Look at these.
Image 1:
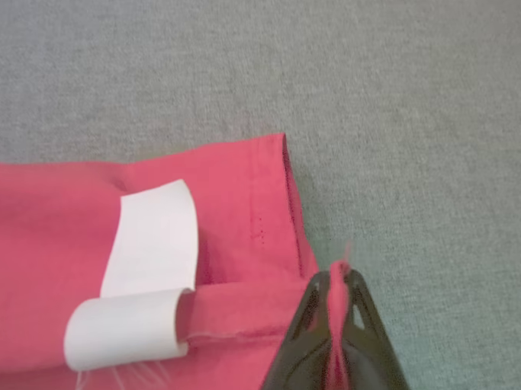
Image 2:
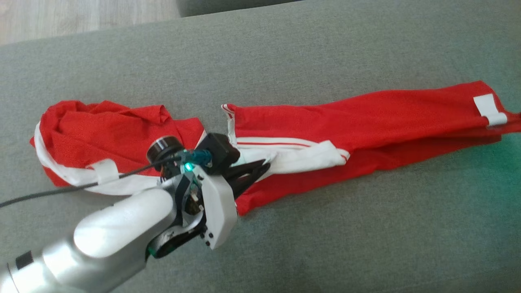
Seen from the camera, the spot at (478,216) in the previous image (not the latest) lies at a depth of 172 mm.
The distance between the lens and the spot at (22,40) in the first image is 243 mm.
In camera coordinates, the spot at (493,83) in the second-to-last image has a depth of 212 mm.
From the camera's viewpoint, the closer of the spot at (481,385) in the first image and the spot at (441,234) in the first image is the spot at (481,385) in the first image.
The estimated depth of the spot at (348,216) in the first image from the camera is 176 mm.
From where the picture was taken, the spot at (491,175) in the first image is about 183 mm away.
